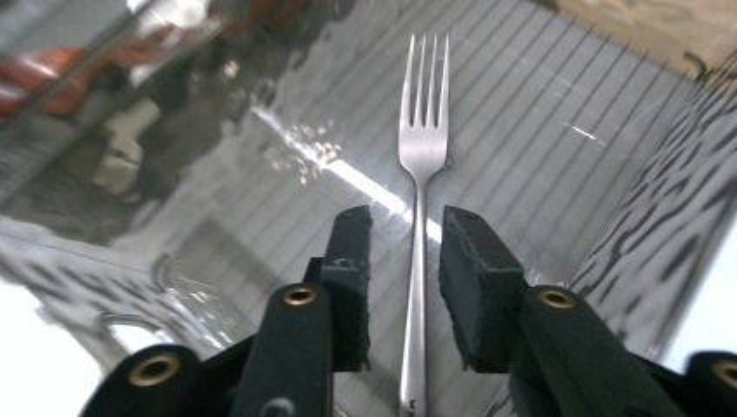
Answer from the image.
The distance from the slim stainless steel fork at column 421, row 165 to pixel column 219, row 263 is 10.3 cm.
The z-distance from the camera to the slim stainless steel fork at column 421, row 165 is 17.8 cm.
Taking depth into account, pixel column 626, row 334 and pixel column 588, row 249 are 7.3 cm apart.
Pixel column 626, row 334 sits 10.0 cm from the camera.
